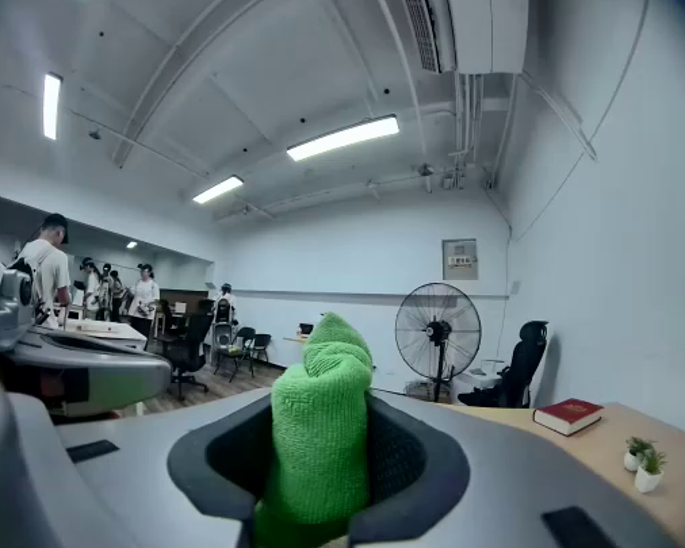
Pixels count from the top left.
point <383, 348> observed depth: 2.83 m
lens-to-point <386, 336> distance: 2.86 m
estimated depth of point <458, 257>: 2.60 m
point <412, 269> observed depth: 2.83 m
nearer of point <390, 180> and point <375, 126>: Point <375, 126>
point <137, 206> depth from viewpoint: 2.85 m
